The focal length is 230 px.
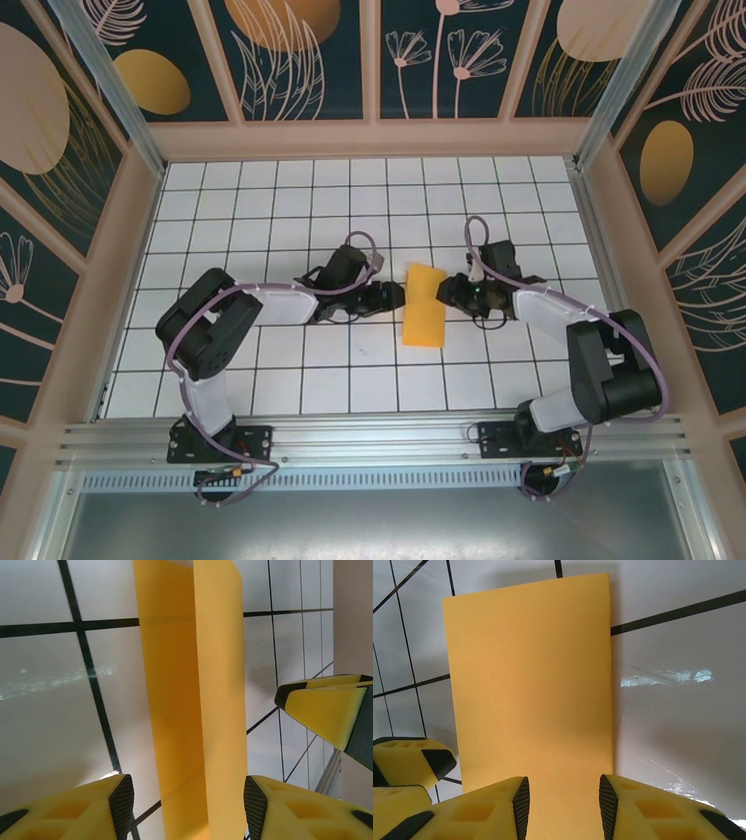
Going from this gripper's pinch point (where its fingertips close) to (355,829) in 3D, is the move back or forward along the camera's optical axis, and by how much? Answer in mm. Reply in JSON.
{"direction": "back", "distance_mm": 38}

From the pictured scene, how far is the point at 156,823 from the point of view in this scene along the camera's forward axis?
0.13 m

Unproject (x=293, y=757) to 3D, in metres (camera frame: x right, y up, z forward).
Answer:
(0.144, -0.074, 0.305)

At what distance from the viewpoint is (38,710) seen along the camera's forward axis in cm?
8.5

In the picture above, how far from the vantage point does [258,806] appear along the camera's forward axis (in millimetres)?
77

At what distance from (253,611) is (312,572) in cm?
20.6

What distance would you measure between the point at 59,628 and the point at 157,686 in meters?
0.06

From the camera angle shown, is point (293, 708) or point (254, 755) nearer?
point (293, 708)

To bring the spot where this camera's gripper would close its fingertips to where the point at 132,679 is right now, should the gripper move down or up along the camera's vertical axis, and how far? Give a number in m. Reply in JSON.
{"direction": "up", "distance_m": 0.045}

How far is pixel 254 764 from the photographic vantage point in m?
0.22

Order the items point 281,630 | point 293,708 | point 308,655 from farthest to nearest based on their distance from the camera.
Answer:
point 308,655 > point 281,630 > point 293,708

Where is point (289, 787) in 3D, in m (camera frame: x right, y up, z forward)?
(0.036, -0.029, 0.078)

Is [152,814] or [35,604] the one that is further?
[152,814]

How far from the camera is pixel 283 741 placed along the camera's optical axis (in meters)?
0.27

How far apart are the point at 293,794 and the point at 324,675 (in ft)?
1.34

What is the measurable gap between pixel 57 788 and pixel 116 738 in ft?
0.10

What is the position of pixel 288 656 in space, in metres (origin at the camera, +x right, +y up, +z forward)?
(0.122, 0.052, 0.272)

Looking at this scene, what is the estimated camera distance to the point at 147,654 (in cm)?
12.1

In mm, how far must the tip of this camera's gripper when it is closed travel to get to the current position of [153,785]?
42

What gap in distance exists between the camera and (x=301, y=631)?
12.02 inches

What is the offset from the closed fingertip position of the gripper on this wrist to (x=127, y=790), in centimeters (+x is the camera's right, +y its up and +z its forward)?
(-2.4, 0.0, -0.6)

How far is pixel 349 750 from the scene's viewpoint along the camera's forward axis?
123 mm

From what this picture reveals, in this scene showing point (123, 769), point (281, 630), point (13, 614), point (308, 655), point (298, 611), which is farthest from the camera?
point (308, 655)

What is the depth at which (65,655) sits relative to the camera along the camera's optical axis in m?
0.09

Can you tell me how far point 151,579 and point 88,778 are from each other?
10.3 centimetres

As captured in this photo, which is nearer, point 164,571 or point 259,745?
point 164,571

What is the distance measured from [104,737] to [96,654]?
3.8cm
